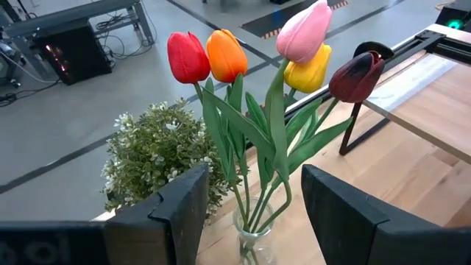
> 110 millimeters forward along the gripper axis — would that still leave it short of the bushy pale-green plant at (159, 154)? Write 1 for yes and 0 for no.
1
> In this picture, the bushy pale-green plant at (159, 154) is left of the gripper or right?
left
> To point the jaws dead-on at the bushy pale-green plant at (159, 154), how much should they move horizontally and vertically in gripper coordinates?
97 millimeters left, 55 millimeters down
